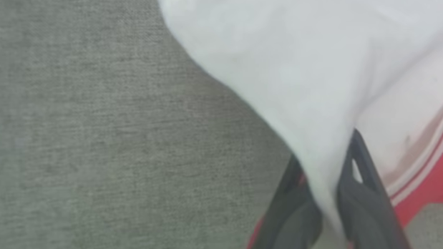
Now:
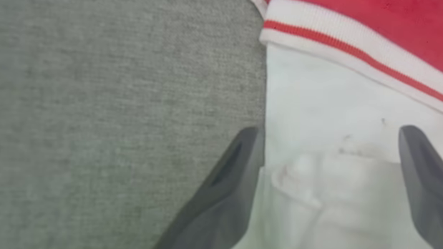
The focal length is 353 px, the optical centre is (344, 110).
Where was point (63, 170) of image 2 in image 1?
out of view
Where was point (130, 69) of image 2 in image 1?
[125, 228]
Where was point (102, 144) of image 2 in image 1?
out of view
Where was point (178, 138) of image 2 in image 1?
out of view
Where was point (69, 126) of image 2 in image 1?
out of view
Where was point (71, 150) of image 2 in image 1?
out of view
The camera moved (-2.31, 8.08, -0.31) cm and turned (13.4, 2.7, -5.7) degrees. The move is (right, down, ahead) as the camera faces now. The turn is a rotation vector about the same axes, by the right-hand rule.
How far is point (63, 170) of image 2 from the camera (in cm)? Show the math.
Same point in image 1: out of view, so can't triangulate
Depth by eye ≈ 10.5 cm
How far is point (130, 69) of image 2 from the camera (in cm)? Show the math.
Same point in image 1: (125, 228)
Lens distortion: small
Corrected for the turn = (125, 228) rotated by (-13.4, -2.7, 5.7) degrees = (58, 308)
Parallax in y = 308 − 69 = 239 px
Pixels from centre = 308 − 110 = 198 px
Depth = (focal length × move down − pixels from centre × move ahead) / parallax = (353 × 8.08 − 198 × (-0.31)) / 239 = (2852.24 − (-61.38)) / 239 = 2913.62 / 239 = 12.2 cm
